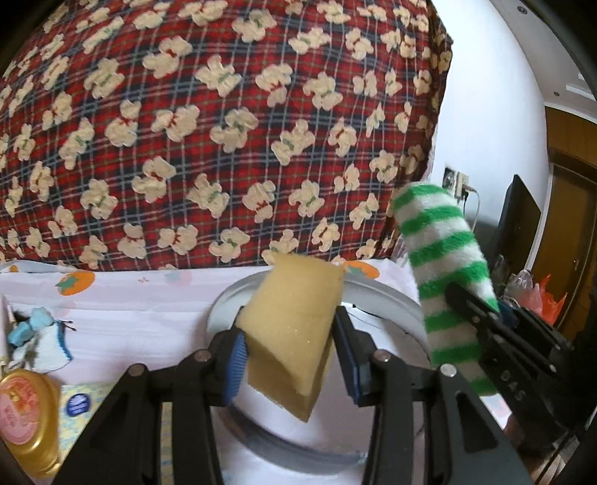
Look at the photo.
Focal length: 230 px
### Does the yellow sponge at (295, 328) appear closer to the camera than the round grey basin at (388, 299) in this picture? (yes/no)
Yes

### Does pixel (287, 424) appear closer to the camera than pixel (274, 291) in this picture? (yes/no)
No

### Does pixel (321, 223) appear closer to the camera than pixel (235, 103) in this picture? (yes/no)
No

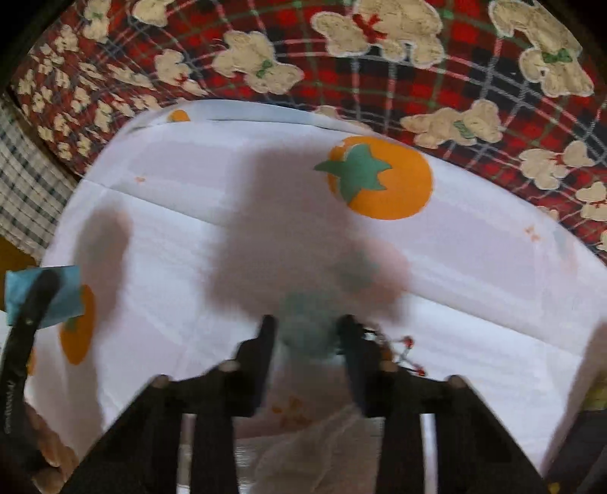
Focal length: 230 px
### Does pixel (340, 438) appear closer to the camera than the sheet at (474, 304) in this picture? (yes/no)
Yes

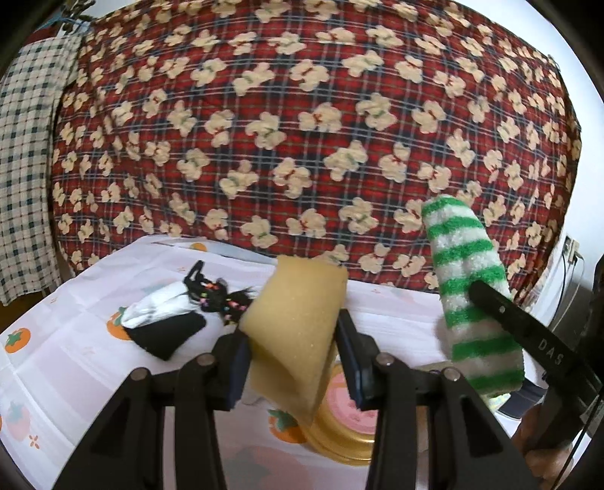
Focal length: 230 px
### Does pixel (133, 146) appear closer to the camera than pixel (480, 152) in this picture? (yes/no)
No

